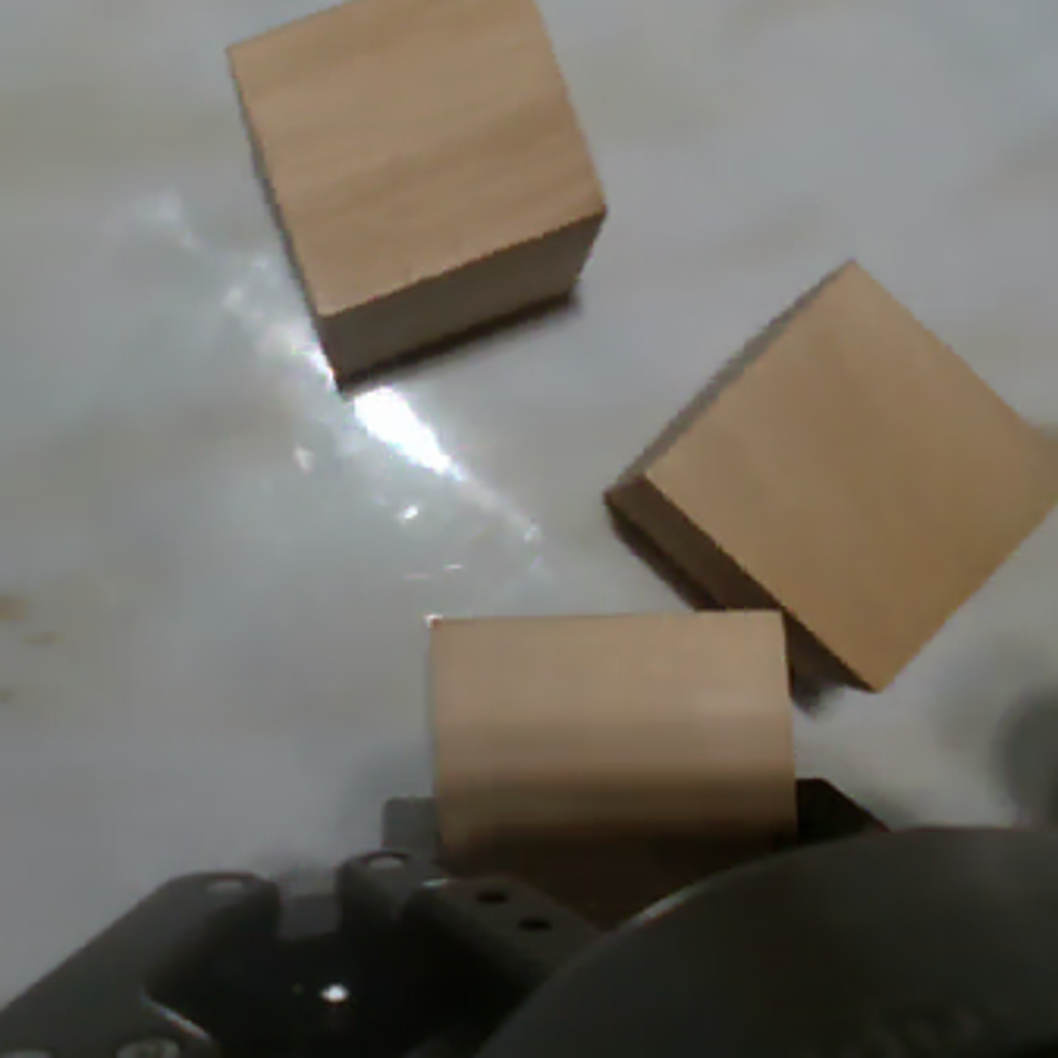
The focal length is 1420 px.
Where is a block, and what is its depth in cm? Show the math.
Position in the image: (400, 89)
Edges: (278, 215), (571, 110)
Size in the image = √((571 − 278)² + (215 − 110)²) = 311 px
Actual size ≈ 5.0 cm
Depth = focal length × actual size / size in the image = 1420 × 5.0 / 311 = 22.8 cm
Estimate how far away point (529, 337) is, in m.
0.277
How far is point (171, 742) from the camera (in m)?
0.271
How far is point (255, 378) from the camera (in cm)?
27.7
